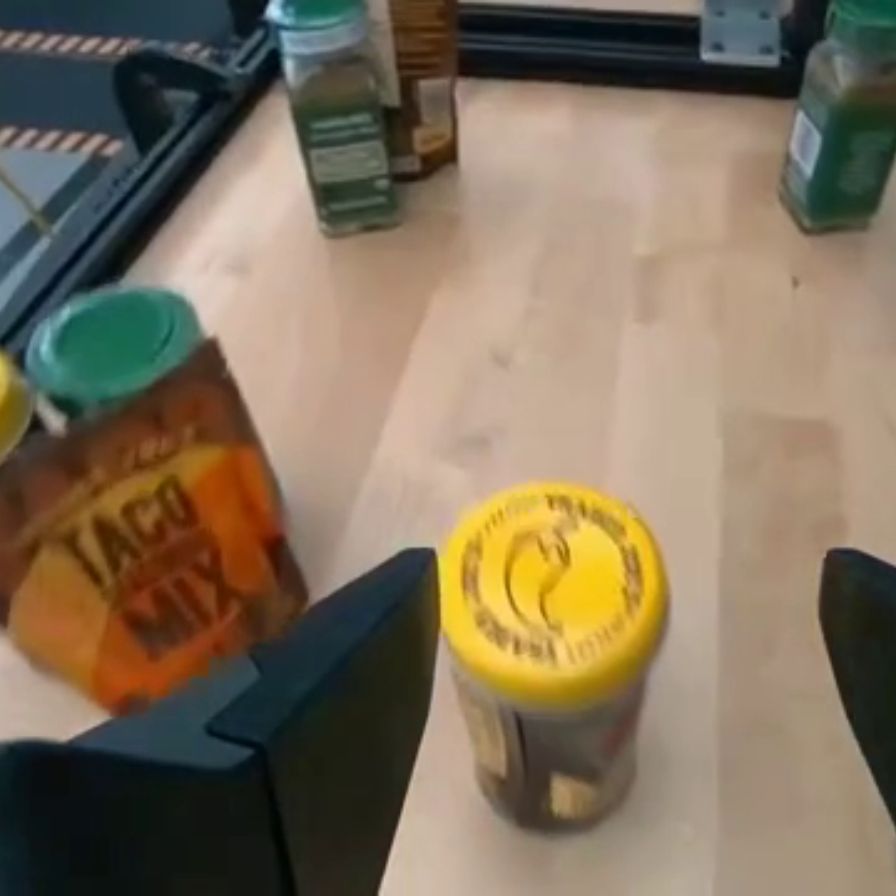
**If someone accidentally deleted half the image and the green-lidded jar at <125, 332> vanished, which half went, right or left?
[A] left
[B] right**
A

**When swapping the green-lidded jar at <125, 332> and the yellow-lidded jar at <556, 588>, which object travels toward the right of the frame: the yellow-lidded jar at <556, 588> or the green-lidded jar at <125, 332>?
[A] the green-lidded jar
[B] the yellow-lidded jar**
A

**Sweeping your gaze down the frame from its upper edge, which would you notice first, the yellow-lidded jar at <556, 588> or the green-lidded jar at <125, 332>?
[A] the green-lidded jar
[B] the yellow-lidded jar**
A

